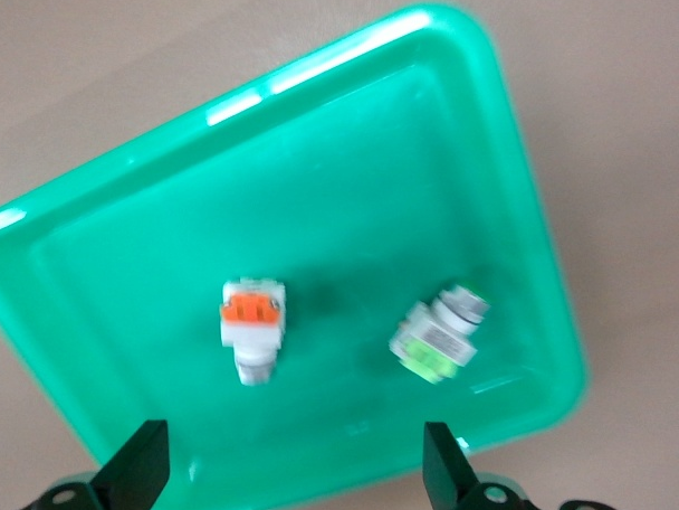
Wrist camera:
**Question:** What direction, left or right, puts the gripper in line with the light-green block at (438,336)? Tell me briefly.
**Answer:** Confirmed: right.

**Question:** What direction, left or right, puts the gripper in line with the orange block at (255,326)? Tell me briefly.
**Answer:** Confirmed: left.

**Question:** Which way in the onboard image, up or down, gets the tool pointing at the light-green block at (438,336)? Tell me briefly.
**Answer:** Up.

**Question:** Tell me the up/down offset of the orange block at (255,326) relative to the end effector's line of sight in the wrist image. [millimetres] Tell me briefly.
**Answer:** 19 mm up in the tool frame.

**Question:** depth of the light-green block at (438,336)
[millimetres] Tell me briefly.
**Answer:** About 261 mm from the camera.

